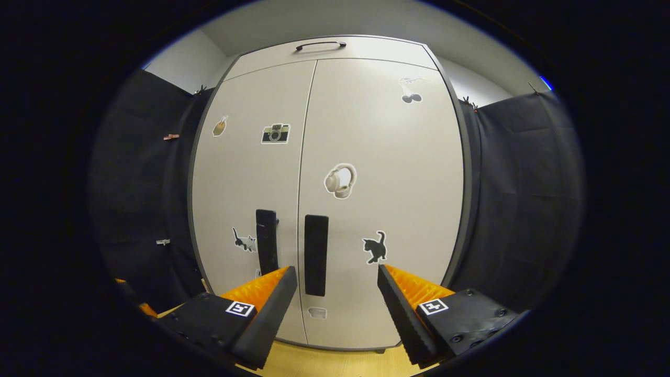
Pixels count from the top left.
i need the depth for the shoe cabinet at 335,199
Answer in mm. approximately 229 mm
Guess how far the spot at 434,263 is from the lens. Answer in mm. approximately 214 mm
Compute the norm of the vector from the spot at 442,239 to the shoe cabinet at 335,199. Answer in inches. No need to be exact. approximately 7 in
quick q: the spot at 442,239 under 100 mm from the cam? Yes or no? no
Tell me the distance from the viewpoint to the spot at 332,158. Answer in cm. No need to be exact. approximately 23 cm
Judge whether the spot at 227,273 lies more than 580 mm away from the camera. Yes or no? no
